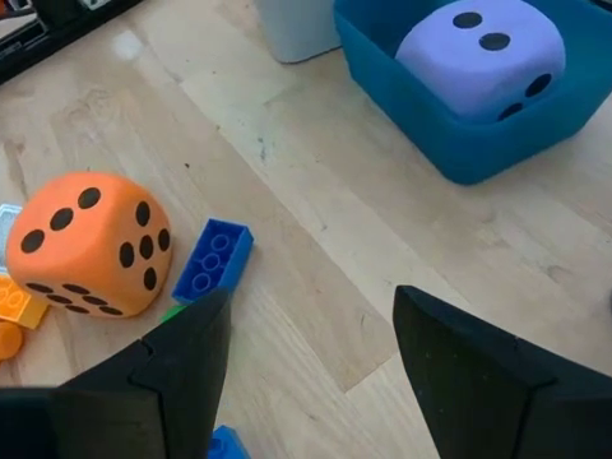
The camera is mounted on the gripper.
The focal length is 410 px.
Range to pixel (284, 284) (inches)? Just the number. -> 11.2
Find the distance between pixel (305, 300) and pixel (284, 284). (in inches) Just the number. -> 0.7
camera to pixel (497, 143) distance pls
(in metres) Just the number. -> 0.260
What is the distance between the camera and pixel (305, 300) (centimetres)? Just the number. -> 27.6
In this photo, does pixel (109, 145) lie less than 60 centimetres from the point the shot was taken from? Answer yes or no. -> yes
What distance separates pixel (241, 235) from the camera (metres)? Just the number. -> 0.284
